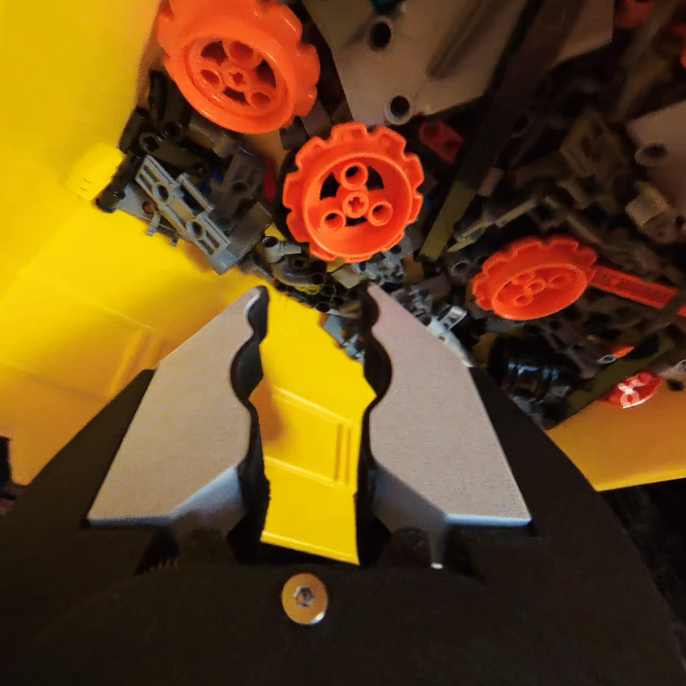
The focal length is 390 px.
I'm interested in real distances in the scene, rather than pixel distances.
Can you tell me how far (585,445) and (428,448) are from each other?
19.9cm

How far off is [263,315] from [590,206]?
10.7 centimetres

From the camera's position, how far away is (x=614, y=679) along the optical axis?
5.1 cm

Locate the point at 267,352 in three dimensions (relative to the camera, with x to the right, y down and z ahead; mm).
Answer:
(-32, 4, 161)

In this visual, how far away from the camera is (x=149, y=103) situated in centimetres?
11.3

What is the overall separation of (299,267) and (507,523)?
11.8cm

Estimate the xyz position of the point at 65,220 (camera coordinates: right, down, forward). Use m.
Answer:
(-0.088, -0.039, 0.117)

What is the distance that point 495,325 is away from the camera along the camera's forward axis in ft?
0.626

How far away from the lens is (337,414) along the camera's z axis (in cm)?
17.8

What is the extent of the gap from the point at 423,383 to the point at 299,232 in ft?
0.203

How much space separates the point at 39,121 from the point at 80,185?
50 millimetres

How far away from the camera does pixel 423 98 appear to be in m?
0.097

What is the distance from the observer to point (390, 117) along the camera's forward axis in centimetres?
10.1

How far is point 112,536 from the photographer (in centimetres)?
6.0

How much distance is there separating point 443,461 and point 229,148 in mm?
110

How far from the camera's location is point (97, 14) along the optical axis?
62 mm

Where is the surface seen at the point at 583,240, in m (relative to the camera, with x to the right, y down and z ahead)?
(0.079, -0.035, 0.136)

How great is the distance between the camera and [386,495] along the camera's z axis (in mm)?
72
